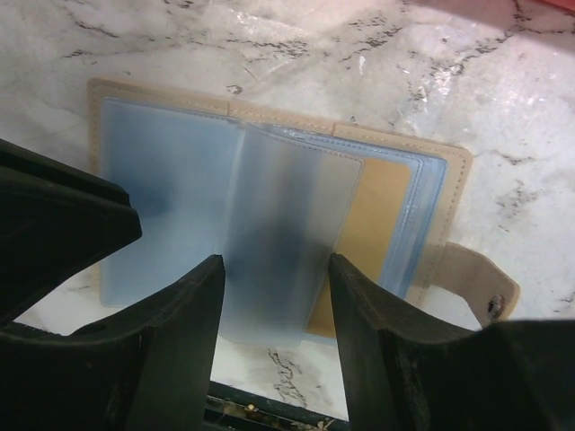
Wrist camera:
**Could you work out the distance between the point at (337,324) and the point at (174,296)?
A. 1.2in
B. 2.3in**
B

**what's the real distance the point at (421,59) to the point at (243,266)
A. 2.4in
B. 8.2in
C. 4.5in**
C

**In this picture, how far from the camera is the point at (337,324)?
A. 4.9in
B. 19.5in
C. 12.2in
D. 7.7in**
A

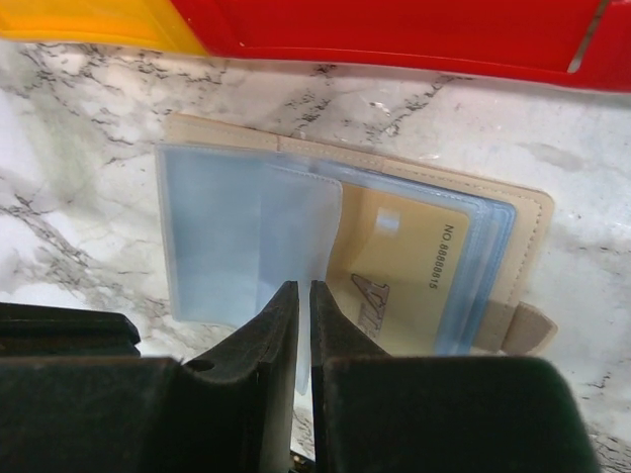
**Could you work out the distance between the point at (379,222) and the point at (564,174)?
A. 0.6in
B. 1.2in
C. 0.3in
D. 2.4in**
D

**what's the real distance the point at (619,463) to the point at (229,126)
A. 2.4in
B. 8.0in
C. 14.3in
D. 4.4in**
B

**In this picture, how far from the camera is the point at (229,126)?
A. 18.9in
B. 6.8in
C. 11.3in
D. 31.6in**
B

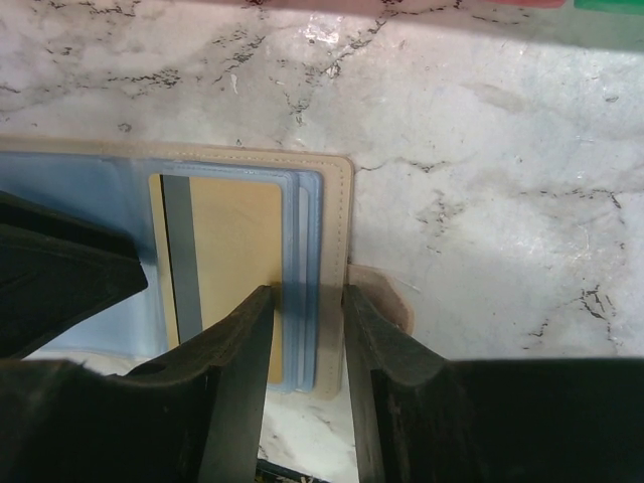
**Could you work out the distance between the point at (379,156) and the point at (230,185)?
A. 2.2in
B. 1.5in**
A

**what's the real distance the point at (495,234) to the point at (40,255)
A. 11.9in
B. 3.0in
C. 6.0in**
C

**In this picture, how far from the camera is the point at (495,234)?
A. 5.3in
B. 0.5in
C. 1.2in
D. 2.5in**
A

